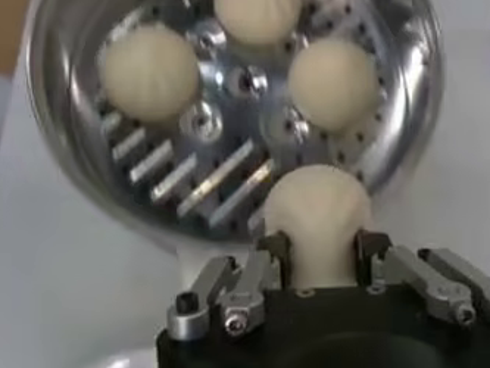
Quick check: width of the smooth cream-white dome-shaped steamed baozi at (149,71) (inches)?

2.9

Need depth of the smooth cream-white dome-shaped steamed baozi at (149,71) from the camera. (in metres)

0.363

